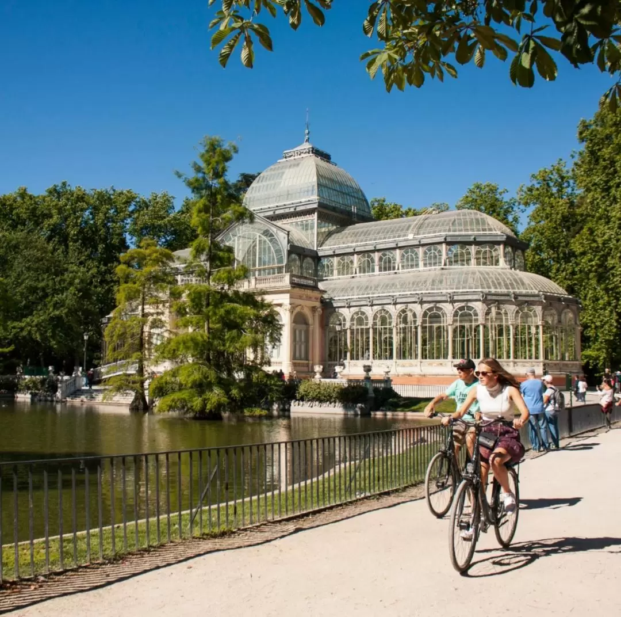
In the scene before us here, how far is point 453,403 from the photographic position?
32906mm

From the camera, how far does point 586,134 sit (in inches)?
1683

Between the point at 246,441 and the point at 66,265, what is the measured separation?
38.3 m

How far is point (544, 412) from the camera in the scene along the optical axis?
618 inches

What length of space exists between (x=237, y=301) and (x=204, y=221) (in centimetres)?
378

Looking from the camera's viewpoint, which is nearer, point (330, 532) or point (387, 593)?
point (387, 593)

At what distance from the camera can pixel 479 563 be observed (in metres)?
6.66

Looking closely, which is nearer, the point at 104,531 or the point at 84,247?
the point at 104,531

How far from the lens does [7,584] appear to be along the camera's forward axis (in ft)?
20.7

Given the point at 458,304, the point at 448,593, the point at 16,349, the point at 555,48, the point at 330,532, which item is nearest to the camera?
the point at 555,48

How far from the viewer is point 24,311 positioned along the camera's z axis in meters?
51.1

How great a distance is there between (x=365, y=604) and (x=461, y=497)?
140cm

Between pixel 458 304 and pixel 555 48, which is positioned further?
pixel 458 304

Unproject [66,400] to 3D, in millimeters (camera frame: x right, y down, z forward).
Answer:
(-14416, 5463, 42656)

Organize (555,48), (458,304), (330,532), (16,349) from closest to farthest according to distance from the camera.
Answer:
(555,48)
(330,532)
(458,304)
(16,349)

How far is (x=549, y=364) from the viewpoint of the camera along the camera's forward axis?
39.1 metres

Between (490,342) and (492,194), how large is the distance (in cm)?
2414

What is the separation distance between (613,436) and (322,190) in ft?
111

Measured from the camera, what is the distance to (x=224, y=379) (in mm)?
29984

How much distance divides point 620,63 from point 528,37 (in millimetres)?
1442

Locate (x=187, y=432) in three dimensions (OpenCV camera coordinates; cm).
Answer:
(-414, 416, 2417)

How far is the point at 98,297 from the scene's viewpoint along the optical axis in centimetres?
5706

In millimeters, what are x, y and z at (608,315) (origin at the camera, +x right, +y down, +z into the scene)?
(15361, 341, 37125)
